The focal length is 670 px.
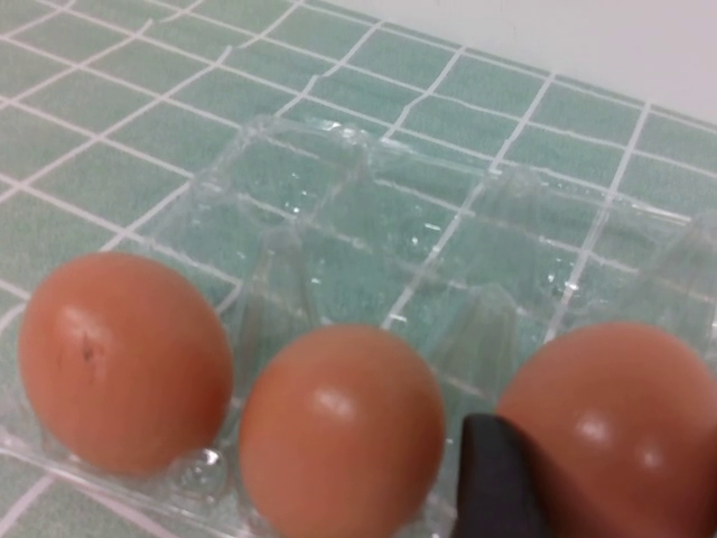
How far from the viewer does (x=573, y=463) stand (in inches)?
4.17

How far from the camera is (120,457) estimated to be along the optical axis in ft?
0.507

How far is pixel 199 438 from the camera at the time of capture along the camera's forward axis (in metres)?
0.160

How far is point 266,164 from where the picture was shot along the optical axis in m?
0.272

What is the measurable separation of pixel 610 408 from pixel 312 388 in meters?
0.057

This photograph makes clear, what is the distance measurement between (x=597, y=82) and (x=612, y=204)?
0.096m

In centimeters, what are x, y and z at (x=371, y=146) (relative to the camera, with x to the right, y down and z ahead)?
(1.0, -5.6, 28.9)

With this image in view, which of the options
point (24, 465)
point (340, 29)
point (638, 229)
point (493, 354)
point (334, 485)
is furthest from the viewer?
point (340, 29)

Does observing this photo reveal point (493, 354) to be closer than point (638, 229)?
Yes

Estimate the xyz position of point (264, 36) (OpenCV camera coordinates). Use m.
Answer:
(-0.043, -0.121, 0.343)

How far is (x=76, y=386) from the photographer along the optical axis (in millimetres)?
145

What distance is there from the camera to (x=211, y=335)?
16.0 cm

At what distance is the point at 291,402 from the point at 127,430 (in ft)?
0.134

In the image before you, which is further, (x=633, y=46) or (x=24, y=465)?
(x=633, y=46)

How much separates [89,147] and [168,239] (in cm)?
6.1

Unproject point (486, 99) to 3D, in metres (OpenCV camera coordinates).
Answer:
(0.066, -0.085, 0.326)

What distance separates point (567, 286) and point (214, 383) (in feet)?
0.462

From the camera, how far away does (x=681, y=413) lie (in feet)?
0.349

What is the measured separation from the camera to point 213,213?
0.249m

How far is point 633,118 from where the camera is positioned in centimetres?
32.9

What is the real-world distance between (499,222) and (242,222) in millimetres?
99

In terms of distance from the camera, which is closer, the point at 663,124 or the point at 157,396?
the point at 157,396

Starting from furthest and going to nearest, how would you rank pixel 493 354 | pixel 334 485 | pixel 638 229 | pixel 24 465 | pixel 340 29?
pixel 340 29 > pixel 638 229 > pixel 493 354 > pixel 24 465 > pixel 334 485
